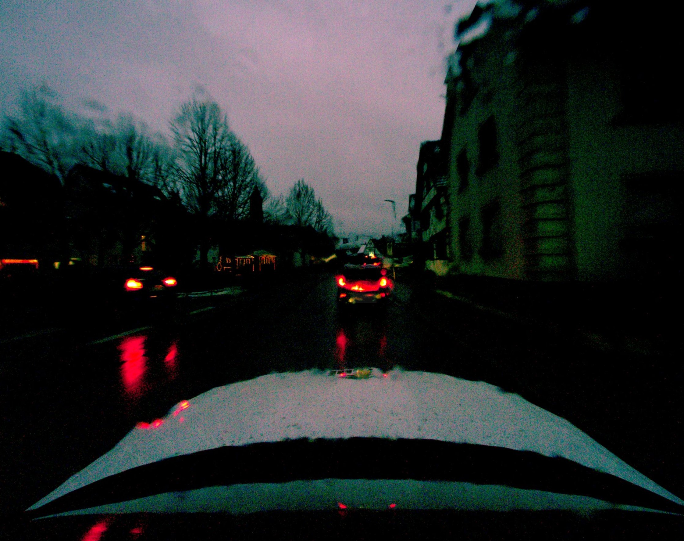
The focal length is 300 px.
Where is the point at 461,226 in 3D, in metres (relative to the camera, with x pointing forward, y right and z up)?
(11.98, 4.89, 1.79)

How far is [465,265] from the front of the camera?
38.0 feet

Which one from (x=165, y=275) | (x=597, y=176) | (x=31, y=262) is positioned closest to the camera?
(x=597, y=176)

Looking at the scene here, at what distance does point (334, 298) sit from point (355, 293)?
63 cm

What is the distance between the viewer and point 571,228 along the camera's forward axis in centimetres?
625

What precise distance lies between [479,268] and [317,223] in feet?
93.4

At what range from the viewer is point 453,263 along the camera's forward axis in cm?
1316

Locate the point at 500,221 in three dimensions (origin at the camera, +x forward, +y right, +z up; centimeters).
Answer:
(813, 442, 136)

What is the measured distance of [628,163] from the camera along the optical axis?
6124 mm

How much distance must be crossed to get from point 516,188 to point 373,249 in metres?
45.8

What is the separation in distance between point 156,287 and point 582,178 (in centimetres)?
1066

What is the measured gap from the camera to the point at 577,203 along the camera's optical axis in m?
6.19

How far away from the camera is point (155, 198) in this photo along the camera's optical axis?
16.6 metres

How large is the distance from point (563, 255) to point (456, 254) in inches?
254

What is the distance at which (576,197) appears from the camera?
245 inches

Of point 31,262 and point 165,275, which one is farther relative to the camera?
point 31,262

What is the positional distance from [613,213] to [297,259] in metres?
63.1

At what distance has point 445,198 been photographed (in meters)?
15.1

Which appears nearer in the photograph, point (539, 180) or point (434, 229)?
point (539, 180)

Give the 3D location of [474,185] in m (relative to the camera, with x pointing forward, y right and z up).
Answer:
(10.19, 4.64, 2.93)

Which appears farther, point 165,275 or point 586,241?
point 165,275

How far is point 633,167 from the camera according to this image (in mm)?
6100

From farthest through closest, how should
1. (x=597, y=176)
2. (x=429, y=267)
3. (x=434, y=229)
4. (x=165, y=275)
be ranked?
(x=429, y=267), (x=434, y=229), (x=165, y=275), (x=597, y=176)
